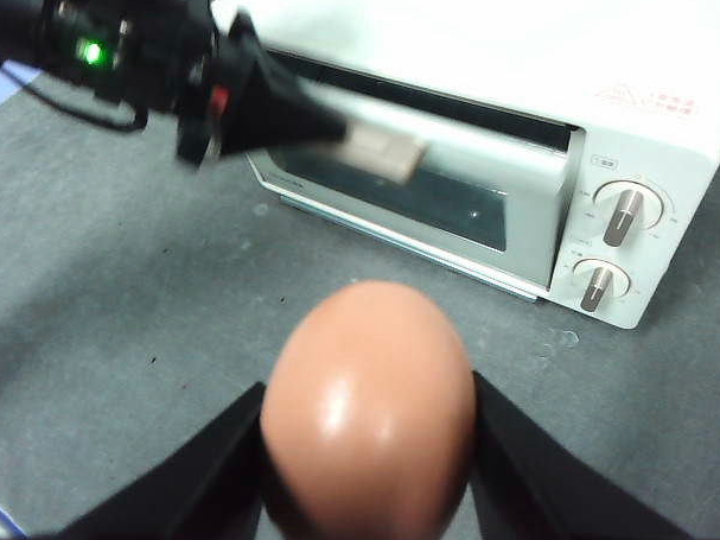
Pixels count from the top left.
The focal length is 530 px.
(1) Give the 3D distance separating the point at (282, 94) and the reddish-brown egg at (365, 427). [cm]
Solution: 25.0 centimeters
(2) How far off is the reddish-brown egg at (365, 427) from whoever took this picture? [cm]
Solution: 8.7 centimeters
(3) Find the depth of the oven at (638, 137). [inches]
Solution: 10.6 inches
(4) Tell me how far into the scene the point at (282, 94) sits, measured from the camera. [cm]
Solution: 30.0 centimeters
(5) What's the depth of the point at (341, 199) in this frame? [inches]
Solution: 19.3 inches
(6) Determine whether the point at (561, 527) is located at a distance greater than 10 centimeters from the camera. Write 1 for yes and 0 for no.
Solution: 0
